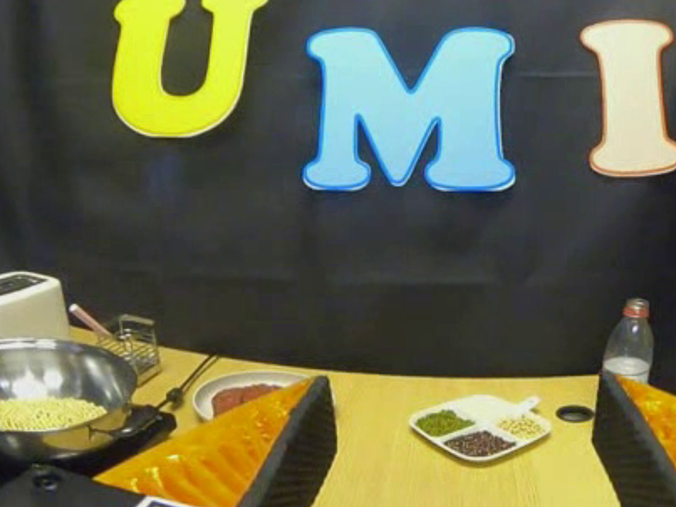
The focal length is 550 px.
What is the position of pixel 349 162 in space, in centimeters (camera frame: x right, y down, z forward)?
(1.8, -17.3, 89.5)

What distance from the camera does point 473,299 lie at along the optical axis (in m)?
0.888

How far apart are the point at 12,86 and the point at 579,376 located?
129.0cm

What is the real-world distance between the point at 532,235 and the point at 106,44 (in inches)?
35.81

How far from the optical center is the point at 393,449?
66.6cm

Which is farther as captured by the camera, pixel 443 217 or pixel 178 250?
pixel 178 250

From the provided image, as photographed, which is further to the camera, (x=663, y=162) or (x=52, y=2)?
(x=52, y=2)

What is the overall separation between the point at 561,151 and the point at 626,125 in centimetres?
12.6

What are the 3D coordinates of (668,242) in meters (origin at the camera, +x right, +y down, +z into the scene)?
(0.555, -0.003, 0.792)

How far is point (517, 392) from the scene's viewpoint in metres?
0.806

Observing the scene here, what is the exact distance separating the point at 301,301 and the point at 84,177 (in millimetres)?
511

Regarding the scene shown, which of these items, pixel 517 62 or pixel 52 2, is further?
pixel 52 2

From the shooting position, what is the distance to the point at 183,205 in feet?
3.199

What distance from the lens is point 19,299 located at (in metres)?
0.714

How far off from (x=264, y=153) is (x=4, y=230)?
0.637m

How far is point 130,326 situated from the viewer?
34.15 inches

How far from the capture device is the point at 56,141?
984 mm

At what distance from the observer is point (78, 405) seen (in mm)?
594

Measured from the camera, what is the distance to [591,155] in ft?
2.626

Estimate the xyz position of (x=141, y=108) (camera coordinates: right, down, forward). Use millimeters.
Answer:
(-382, -287, 939)

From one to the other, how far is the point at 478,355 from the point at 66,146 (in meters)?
0.906
